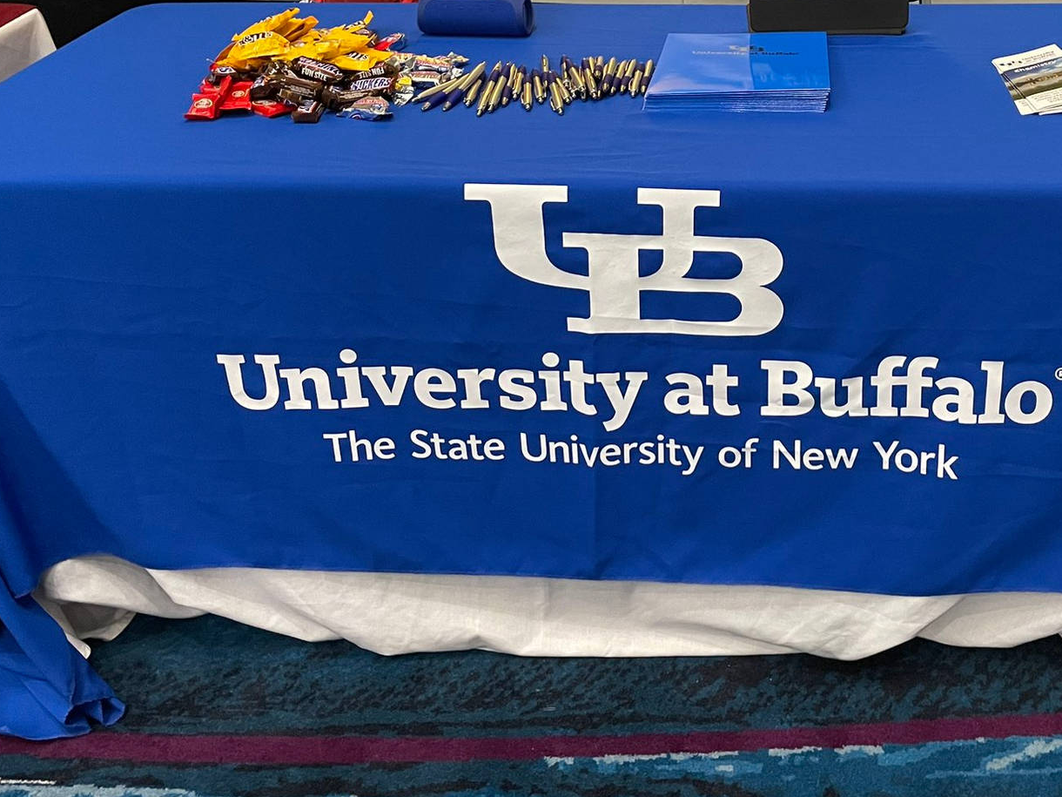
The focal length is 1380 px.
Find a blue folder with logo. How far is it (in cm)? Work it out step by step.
Pixel: (742, 72)
Edges: (654, 77), (827, 70)
Size in the image = sqrt((827 - 654)^2 + (77 - 70)^2) = 173 px
Physical size: about 25.3 cm
Depth = focal length * physical size / size in the image = 1380 * 25.3 / 173 = 201.8 cm
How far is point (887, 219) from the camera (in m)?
1.701
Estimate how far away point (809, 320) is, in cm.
175.3
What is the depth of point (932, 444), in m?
1.803
